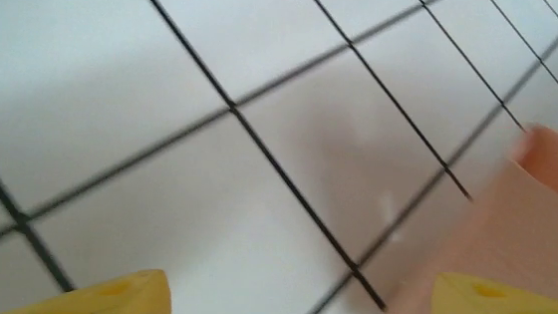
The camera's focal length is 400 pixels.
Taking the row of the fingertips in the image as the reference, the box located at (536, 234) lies above it.
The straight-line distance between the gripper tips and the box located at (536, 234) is 0.094 m.
